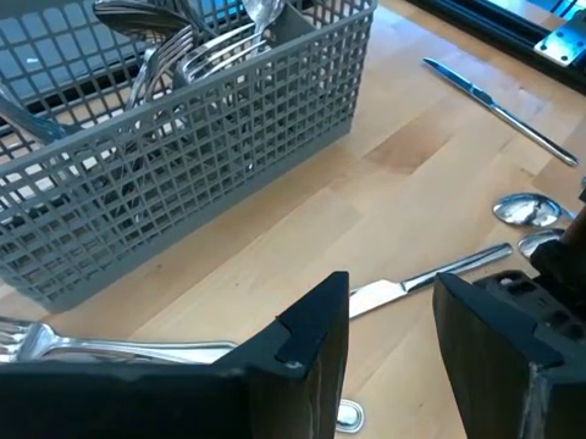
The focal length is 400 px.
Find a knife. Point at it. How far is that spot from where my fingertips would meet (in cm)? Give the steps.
Where the fingertips would meet: pixel (380, 292), depth: about 11.0 cm
Knife: pixel (460, 83), depth: about 48.2 cm
Ahead = object depth - fingertip depth = 48.2 - 11.0 = 37.2 cm
Right of the fingertips: about 13.2 cm
Down from the fingertips: about -19.1 cm
Straight-line distance = sqrt(ahead^2 + right^2 + down^2) = sqrt(37.2^2 + 13.2^2 + (-19.1)^2) = 43.9 cm
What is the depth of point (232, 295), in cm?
29.6
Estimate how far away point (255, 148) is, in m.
0.316
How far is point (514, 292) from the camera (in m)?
0.212
